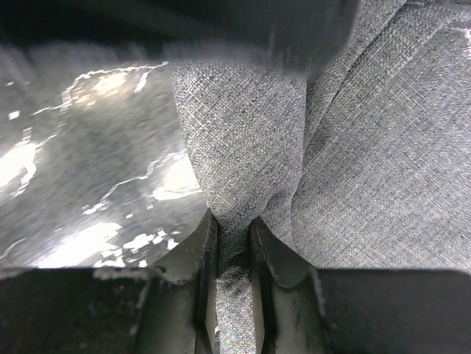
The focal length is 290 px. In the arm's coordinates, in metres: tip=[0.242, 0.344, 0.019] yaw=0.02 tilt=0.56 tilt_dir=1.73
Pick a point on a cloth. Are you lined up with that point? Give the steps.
Cloth: at (350, 161)
Where the gripper would land: (235, 217)
Gap right in the picture ≈ 0.058 m
Gap up in the picture ≈ 0.029 m
Picture right, in the arm's axes = (cos(yaw), sin(yaw)) = (cos(0.02), sin(0.02)) = (1.000, 0.020)
Picture up, in the arm's axes = (-sin(yaw), cos(yaw)) = (-0.020, 1.000)
Move = gap right · picture right + gap up · picture up = 0.058 · (1.000, 0.020) + 0.029 · (-0.020, 1.000) = (0.057, 0.030) m
Goal = tip + move = (0.242, 0.344) + (0.057, 0.030) = (0.299, 0.374) m
Length of the move = √(0.057² + 0.030²) = 0.064 m
Lined up (within 0.02 m)? 0.064 ≥ 0.02, so no
